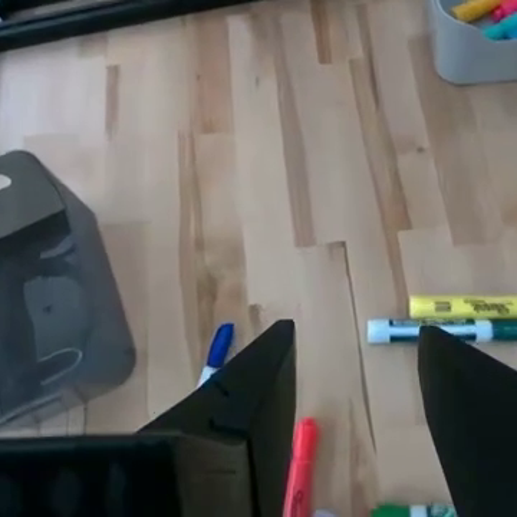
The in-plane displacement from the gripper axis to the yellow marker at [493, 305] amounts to 4.7 in to the right and 3.7 in down.
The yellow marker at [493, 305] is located 10.6 in from the end effector's fingertips.
